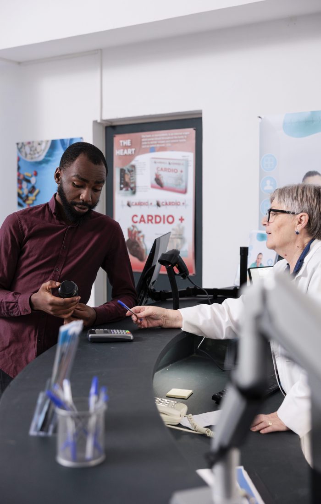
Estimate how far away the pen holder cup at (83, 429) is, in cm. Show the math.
Opposite edges: (83, 398), (82, 468)
Actual size parallel to the image plane ≈ 12.9 cm
Size in pixels = √((83 − 82)² + (468 − 398)²) = 70 px
Focal length ≈ 470 px
Depth = focal length × actual size ÷ size in pixels = 470 × 12.9 ÷ 70 = 86.6 cm
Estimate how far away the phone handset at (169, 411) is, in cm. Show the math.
Opposite edges: (157, 409), (187, 409)
Actual size parallel to the image plane ≈ 10.1 cm
Size in pixels = 187 − 157 = 30 px
Depth = focal length × actual size ÷ size in pixels = 470 × 10.1 ÷ 30 = 158.2 cm
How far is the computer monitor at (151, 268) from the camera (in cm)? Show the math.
Opposite edges: (165, 233), (138, 304)
Actual size parallel to the image plane ≈ 38.1 cm
Size in pixels = √((165 − 138)² + (304 − 233)²) = 76 px
Depth = focal length × actual size ÷ size in pixels = 470 × 38.1 ÷ 76 = 235.6 cm
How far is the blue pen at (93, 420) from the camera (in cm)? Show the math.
Opposite edges: (94, 377), (89, 459)
Actual size parallel to the image plane ≈ 15.6 cm
Size in pixels = √((94 − 89)² + (459 − 377)²) = 82 px
Depth = focal length × actual size ÷ size in pixels = 470 × 15.6 ÷ 82 = 89.4 cm
